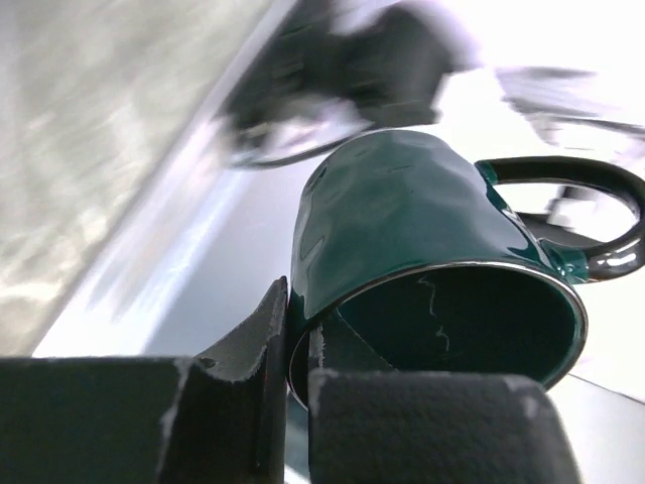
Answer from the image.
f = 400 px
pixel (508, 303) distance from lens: 140 mm
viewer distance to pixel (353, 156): 143 mm
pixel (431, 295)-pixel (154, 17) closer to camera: Pixel (431, 295)
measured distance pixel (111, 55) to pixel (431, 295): 221 mm
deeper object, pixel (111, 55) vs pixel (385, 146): Pixel (111, 55)
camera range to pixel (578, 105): 597 mm
